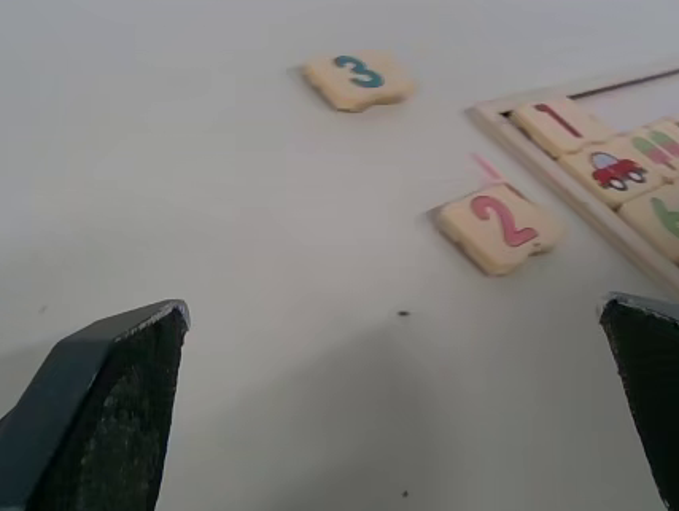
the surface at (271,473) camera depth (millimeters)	122
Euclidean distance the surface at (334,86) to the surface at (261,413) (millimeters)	129
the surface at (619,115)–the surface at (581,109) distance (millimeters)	23
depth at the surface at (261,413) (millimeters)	130
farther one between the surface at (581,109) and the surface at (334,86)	surface at (581,109)
